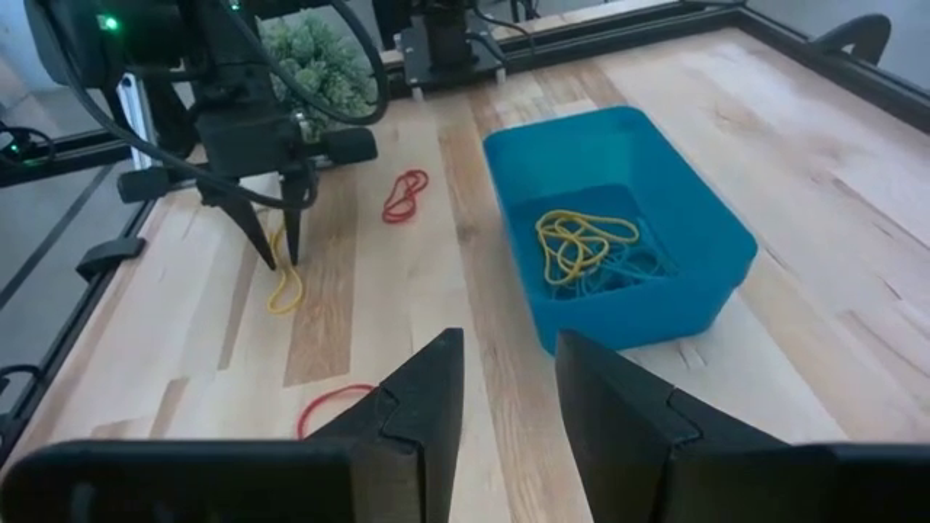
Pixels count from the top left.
Depth to the teal bin located at [592, 161], please.
[A] 33.8 in
[B] 15.6 in
[C] 73.0 in

B

how far is the teal bin located at [592, 161] off the gripper centerline, left or right?
[A] 3.7 in right
[B] 3.7 in left

A

